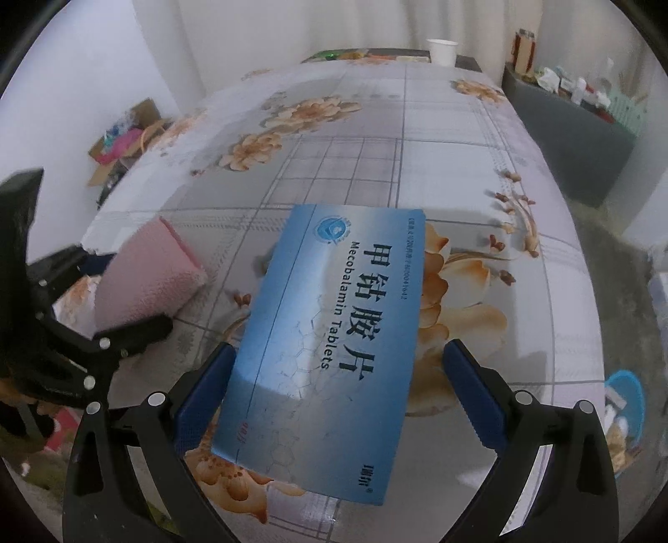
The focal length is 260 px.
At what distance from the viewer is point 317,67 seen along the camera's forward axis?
16.49 inches

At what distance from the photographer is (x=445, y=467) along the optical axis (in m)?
0.10

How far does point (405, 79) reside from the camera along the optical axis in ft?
1.05

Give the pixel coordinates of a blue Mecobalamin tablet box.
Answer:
[334, 347]

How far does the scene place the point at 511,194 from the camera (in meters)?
0.18

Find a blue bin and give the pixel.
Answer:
(622, 401)

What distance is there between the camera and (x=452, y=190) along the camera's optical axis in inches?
7.42

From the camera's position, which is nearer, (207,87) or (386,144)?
(386,144)

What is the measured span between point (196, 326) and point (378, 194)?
176 millimetres

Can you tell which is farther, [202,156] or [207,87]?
[207,87]

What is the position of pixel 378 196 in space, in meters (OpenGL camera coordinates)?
(0.029, 0.064, -0.197)

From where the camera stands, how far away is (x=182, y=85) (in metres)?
0.75

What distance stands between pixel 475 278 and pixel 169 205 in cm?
32.0

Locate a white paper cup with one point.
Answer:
(443, 50)

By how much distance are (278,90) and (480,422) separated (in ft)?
1.70

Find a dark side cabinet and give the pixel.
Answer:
(568, 125)

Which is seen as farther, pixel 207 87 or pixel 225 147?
pixel 207 87

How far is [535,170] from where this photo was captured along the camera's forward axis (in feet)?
0.63

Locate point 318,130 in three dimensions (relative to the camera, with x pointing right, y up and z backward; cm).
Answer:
(-2.7, 16.9, -26.2)

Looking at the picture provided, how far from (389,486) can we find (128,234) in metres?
0.37

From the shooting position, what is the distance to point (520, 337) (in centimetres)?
12.7
